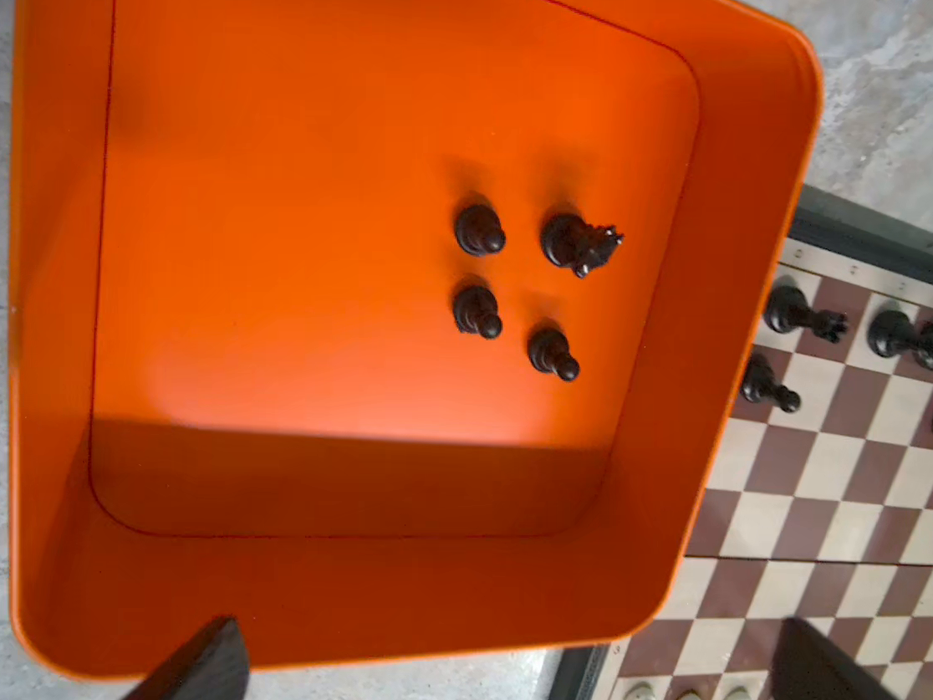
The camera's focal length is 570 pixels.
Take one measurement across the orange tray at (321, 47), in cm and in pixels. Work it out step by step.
Physical size ≈ 18.4 cm
Edge pixels: (12, 238), (775, 250)
Size in the image = sqrt((775 - 12)^2 + (250 - 238)^2) = 763 px
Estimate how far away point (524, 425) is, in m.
0.22
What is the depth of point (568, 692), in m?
0.26
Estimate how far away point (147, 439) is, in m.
0.18
